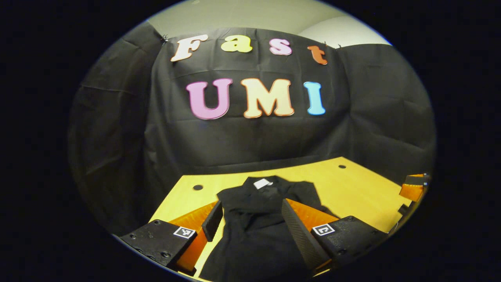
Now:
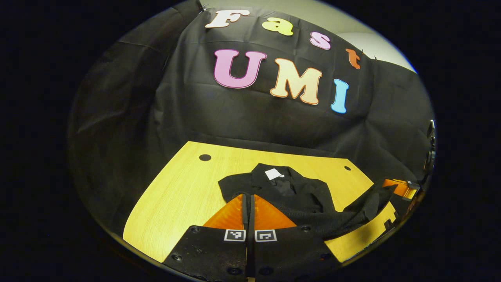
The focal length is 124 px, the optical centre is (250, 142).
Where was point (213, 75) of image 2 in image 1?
[191, 110]
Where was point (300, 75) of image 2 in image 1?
[268, 90]
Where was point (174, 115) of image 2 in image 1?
[167, 152]
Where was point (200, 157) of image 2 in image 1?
[194, 188]
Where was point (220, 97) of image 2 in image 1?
[202, 130]
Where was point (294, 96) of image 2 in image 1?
[268, 112]
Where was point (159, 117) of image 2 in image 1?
[153, 157]
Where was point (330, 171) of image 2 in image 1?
[323, 174]
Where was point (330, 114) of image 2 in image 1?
[309, 118]
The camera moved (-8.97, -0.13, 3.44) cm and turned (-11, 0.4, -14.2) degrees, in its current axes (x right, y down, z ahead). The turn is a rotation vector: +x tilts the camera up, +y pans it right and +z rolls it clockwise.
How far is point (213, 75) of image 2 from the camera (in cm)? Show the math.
In image 1: (191, 110)
Lens distortion: too large to triangulate
Estimated depth ~ 61.4 cm
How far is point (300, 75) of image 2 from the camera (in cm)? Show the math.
In image 1: (268, 90)
Lens distortion: too large to triangulate
Estimated depth ~ 62.0 cm
